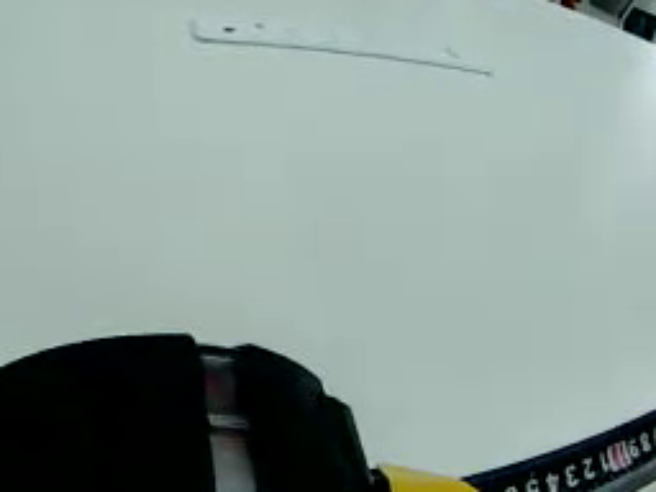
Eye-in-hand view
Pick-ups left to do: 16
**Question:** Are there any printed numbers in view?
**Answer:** Yes, there are.

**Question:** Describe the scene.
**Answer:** A plain, pale surface fills most of the view, with a thin, light strip with a dark edge lying near the top. A large dark object with a greyish band is at the bottom left. A small yellow part and a dark curved band with numbers are at the bottom right.

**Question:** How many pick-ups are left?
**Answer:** 16 pick-ups

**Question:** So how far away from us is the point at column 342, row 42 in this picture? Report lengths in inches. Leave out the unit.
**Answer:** 17.3

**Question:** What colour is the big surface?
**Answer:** It is a pale greenish white.

